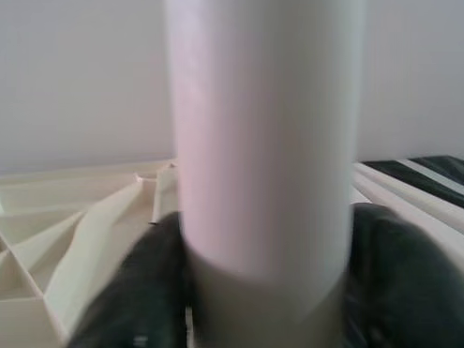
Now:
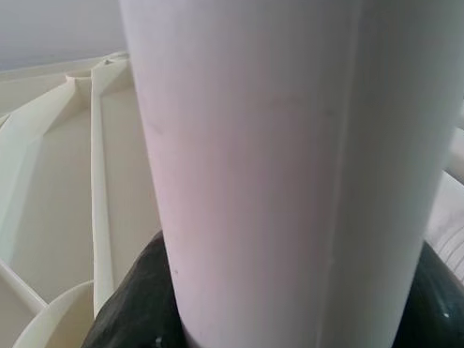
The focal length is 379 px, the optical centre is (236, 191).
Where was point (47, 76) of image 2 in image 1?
[117, 173]
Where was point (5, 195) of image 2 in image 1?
[85, 278]
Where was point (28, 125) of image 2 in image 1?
[102, 216]
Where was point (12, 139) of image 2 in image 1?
[89, 228]
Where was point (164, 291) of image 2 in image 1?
on the gripper
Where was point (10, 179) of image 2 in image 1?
[89, 264]
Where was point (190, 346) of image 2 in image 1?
on the gripper
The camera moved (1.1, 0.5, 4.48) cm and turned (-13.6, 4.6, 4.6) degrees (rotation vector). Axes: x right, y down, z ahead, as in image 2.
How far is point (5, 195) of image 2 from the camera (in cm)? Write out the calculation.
Match in image 1: (85, 278)
Lens distortion: small
With the camera's turn undone = (85, 278) rotated by (13.6, -4.6, -4.6) degrees = (58, 201)
Parallax in x = 58 - 5 = 53 px
Pixels from centre = 58 - 236 = -178 px
Depth = (focal length * move right - pixels from centre * move ahead) / parallax = (379 * 1.1 - (-178) * 4.48) / 53 = (416.9 - (-797.44)) / 53 = 1214.34 / 53 = 22.9 cm
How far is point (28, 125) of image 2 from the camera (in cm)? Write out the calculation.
Match in image 1: (102, 216)
Lens distortion: small
With the camera's turn undone = (102, 216) rotated by (13.6, -4.6, -4.6) degrees = (64, 137)
Parallax in x = 64 - 28 = 36 px
Pixels from centre = 64 - 236 = -172 px
Depth = (focal length * move right - pixels from centre * move ahead) / parallax = (379 * 1.1 - (-172) * 4.48) / 36 = (416.9 - (-770.56)) / 36 = 1187.46 / 36 = 33.0 cm
